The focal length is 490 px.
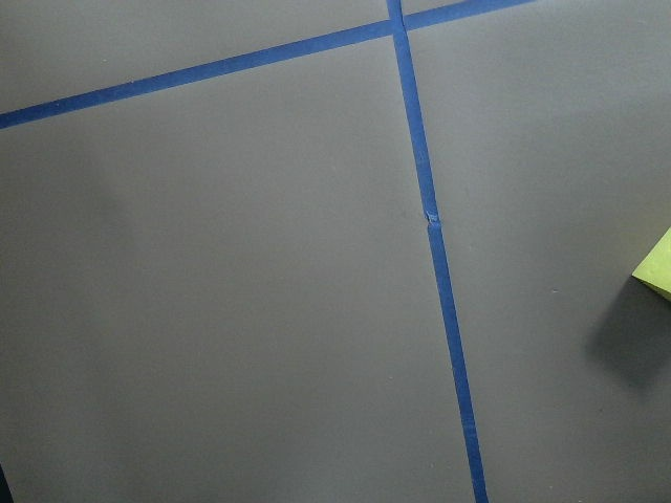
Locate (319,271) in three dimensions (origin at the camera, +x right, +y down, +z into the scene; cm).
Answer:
(-1.2, 1.3, 35.9)

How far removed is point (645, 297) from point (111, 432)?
420 millimetres

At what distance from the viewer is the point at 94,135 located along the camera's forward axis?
1.147ft

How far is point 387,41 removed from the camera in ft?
1.071

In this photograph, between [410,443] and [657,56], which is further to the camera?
[410,443]

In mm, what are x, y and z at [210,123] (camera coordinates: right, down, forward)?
(-88, -92, 343)

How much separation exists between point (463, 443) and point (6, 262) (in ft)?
1.238

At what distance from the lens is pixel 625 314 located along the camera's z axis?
0.351 meters

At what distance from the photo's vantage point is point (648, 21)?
31.4 cm

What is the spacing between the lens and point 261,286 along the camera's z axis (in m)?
0.363

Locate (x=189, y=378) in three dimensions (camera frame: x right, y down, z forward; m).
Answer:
(-0.114, 0.097, 0.380)

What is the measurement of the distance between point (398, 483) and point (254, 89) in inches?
12.53

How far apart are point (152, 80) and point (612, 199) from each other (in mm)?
330

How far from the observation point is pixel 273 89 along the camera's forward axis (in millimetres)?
337

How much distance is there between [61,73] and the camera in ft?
1.127

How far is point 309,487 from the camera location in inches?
15.44

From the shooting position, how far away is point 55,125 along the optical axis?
1.148 ft

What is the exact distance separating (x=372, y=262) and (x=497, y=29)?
0.580ft

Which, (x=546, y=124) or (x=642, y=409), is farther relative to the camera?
(x=642, y=409)

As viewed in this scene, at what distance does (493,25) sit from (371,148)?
112mm

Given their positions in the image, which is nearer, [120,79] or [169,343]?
[120,79]
